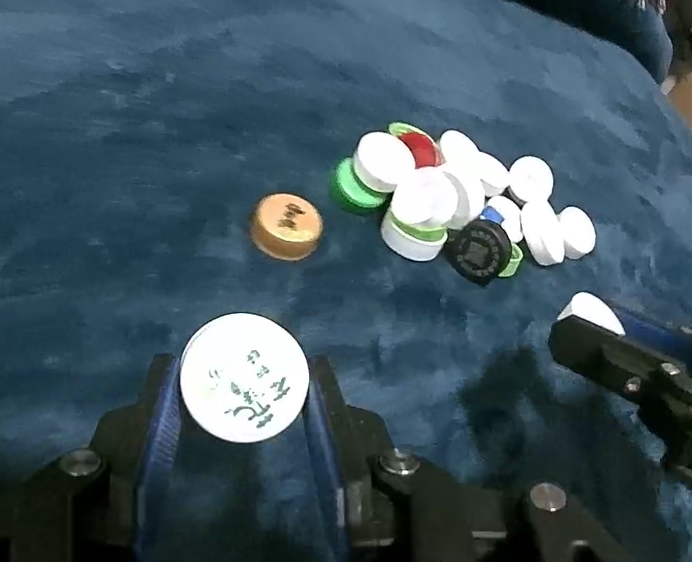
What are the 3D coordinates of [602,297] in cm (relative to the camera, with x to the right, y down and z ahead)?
(16.8, 1.3, 29.1)

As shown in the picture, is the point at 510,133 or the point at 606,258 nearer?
the point at 606,258

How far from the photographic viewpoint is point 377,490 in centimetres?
8.5

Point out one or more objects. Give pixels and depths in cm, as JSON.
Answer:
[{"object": "blue cushion", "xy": [105, 129], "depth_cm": 22.1}, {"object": "orange cap", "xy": [286, 227], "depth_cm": 20.8}]

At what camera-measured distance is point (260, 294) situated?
0.663 feet

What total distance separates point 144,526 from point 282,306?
0.447 ft

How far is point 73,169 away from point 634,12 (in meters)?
0.83

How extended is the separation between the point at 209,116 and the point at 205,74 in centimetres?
4.6

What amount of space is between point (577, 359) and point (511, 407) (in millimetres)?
64

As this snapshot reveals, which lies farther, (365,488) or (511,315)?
(511,315)

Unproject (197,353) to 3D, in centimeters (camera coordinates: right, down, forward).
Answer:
(-3.4, 1.7, 11.1)

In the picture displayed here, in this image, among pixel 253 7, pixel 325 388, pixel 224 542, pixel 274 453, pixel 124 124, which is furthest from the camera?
pixel 253 7

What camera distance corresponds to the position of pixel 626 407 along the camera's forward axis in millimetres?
250

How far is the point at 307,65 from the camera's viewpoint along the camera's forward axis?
321 mm

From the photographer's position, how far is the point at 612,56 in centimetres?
64.6

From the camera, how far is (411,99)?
34.0 centimetres

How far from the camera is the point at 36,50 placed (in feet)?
0.79

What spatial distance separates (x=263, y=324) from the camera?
0.12m
